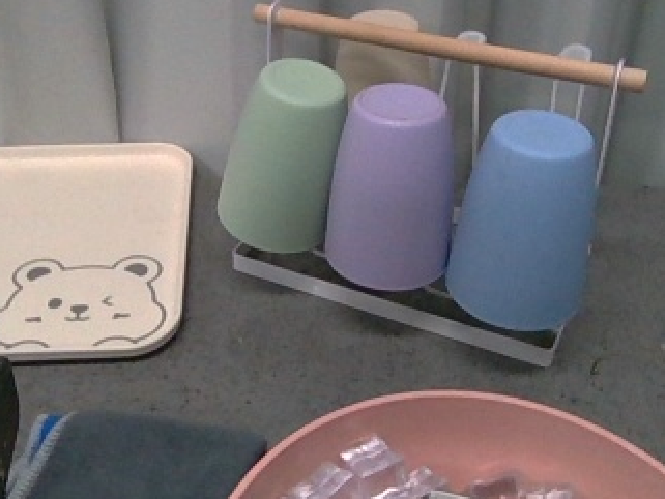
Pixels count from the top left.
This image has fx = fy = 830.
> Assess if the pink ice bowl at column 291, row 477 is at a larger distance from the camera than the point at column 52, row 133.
No
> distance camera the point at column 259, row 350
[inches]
Close to 20.4 in.
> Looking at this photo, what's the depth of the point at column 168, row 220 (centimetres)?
62.5 cm.
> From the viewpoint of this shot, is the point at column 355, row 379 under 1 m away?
Yes
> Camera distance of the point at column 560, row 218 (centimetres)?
About 42.7 cm.
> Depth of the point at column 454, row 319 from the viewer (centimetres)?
Estimated at 52.1 cm.
